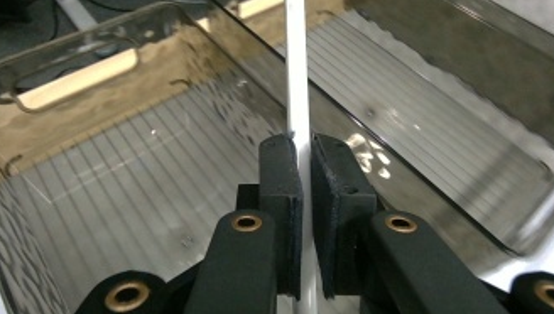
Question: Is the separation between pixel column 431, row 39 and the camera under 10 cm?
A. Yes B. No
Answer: B. No

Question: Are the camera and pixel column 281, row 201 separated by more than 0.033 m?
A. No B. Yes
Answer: B. Yes

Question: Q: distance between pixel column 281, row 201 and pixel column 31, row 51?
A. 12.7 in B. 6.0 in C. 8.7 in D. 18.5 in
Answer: C. 8.7 in

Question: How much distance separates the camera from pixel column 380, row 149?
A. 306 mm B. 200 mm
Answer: B. 200 mm

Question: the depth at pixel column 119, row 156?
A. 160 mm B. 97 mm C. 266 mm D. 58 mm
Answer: C. 266 mm

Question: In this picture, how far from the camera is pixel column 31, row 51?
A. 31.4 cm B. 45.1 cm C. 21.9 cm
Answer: C. 21.9 cm

